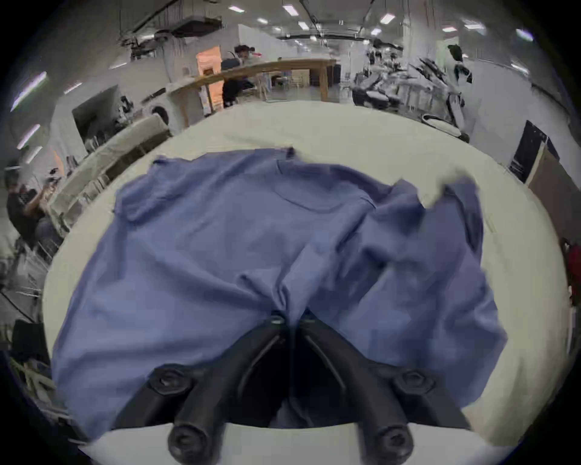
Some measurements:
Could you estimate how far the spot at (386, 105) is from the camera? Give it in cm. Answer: about 227.8 centimeters
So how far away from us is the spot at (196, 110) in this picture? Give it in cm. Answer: about 162.8 centimeters
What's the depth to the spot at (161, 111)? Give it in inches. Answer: about 54.5 inches
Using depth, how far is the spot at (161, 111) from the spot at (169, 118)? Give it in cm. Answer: about 17.8 centimeters
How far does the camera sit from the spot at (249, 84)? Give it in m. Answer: about 1.847 meters
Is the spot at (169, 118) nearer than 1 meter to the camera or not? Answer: no
